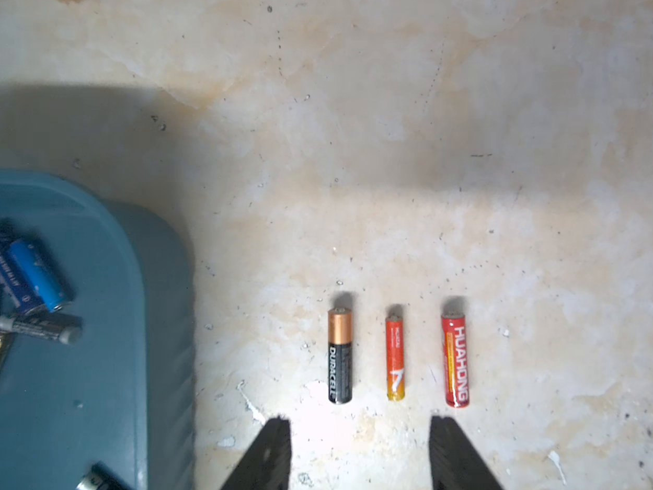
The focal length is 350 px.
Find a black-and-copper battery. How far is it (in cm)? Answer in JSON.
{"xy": [339, 315], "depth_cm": 19.5}
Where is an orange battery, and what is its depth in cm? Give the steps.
Position in the image: (394, 324)
Edges: (394, 315), (396, 400)
Span in pixels = sqrt((396 - 394)^2 + (400 - 315)^2) = 85 px
Physical span: about 4.5 cm
Distance = focal length * physical span / span in pixels = 350 * 4.5 / 85 = 18.5 cm
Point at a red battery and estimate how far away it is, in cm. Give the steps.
Position in the image: (454, 321)
Edges: (453, 313), (458, 407)
Span in pixels = sqrt((458 - 453)^2 + (407 - 313)^2) = 94 px
Physical span: about 4.9 cm
Distance = focal length * physical span / span in pixels = 350 * 4.9 / 94 = 18.2 cm
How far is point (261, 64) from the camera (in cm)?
20.2
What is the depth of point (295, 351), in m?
0.208
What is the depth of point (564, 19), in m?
0.197
